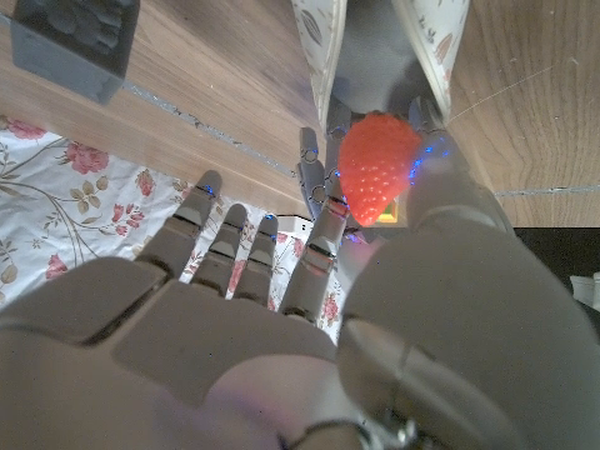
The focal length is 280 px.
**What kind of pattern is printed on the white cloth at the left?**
Flowers and leaves

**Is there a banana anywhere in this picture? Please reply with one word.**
No

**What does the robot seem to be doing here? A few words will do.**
Handling a toy strawberry

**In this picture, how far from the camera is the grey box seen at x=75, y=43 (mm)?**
155

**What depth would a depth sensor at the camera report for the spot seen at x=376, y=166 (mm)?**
135

